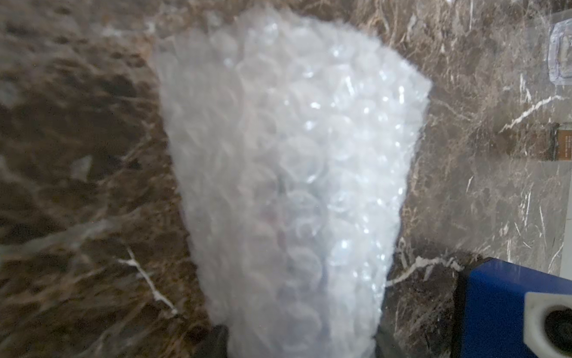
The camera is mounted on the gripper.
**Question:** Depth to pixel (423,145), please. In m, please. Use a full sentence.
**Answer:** Pixel (423,145) has a depth from the camera of 0.176 meters.

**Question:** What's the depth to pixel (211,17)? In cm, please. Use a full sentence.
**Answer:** Measured from the camera, pixel (211,17) is 9.2 centimeters away.

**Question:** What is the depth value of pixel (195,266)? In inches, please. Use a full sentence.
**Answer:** The z-distance from the camera to pixel (195,266) is 3.8 inches.

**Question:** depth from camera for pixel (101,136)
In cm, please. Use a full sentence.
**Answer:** The range from the camera to pixel (101,136) is 7.9 centimeters.

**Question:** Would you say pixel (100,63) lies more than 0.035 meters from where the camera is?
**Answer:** Yes.

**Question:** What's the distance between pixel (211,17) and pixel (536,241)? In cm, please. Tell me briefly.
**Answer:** Straight-line distance, pixel (211,17) to pixel (536,241): 45.9 centimeters.

